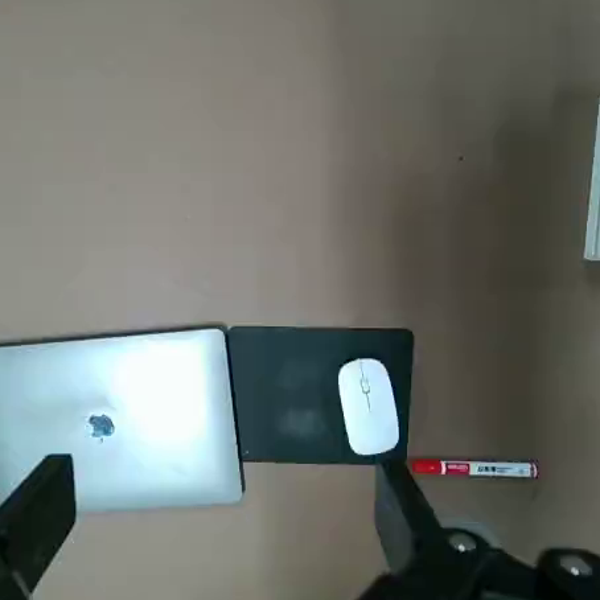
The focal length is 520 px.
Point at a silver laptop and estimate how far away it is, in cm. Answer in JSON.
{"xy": [138, 407], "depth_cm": 59.3}
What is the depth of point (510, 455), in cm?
59.1
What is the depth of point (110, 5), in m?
0.53
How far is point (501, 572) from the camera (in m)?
0.09
